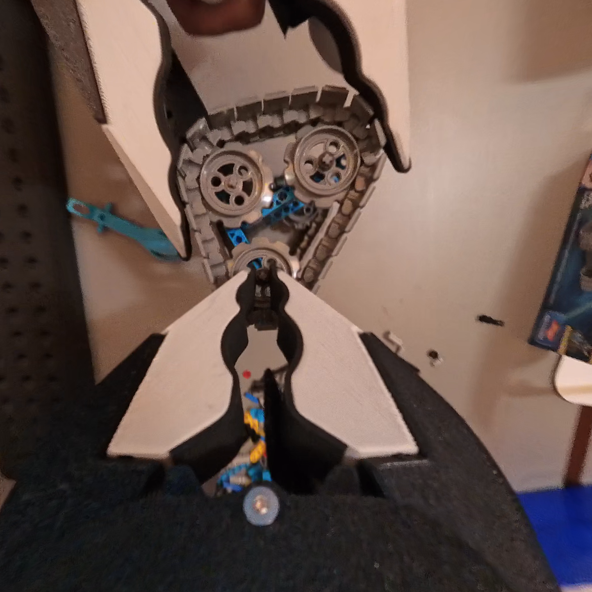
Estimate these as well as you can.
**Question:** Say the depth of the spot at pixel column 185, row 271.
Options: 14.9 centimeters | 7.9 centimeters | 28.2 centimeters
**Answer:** 28.2 centimeters

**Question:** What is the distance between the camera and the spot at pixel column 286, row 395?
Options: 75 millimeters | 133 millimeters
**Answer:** 75 millimeters

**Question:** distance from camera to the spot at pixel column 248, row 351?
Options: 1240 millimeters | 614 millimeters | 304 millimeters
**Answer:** 304 millimeters

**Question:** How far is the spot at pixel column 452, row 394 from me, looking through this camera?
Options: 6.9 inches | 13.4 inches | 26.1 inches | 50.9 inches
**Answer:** 13.4 inches

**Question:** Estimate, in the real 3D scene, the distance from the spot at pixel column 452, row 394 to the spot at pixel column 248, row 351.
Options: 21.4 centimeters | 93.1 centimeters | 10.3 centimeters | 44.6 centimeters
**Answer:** 21.4 centimeters

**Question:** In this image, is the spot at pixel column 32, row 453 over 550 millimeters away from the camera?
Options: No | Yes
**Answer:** No

